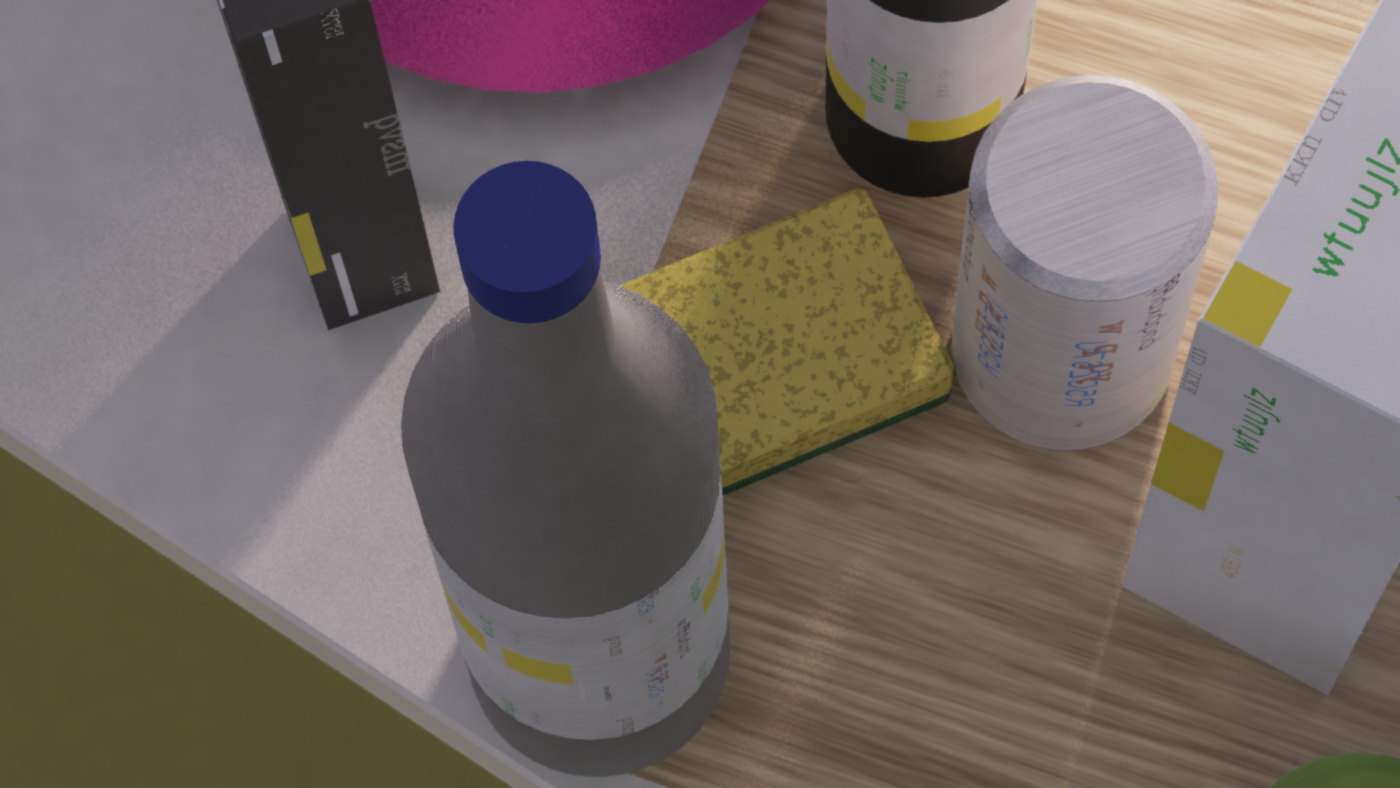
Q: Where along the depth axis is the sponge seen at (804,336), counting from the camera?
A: The camera is 100.8 cm from the sponge seen at (804,336).
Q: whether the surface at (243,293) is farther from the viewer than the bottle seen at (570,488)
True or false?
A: true
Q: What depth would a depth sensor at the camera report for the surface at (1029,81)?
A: I'd estimate 106.3 cm.
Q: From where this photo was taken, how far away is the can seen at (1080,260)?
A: About 90.9 cm.
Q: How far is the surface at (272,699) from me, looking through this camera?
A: Estimated at 194.4 cm.
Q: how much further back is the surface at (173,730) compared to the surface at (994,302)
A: 99.8 cm, approximately.
